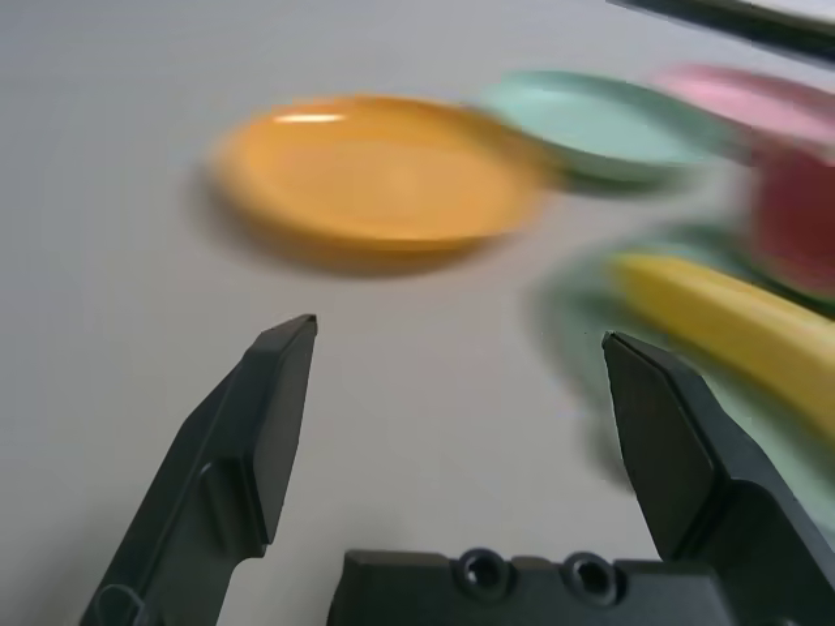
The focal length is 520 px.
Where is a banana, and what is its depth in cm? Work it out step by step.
Location: (778, 342)
Edges: (719, 359), (764, 290)
Size in pixels = √((764 - 719)² + (359 - 290)²) = 82 px
Actual size ≈ 3.4 cm
Distance = focal length · actual size / size in pixels = 520 · 3.4 / 82 = 21.6 cm
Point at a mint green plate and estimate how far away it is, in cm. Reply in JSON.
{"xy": [621, 131], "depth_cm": 40.1}
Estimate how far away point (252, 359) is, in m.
0.099
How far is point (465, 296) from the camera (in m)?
0.261
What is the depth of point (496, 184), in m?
0.331
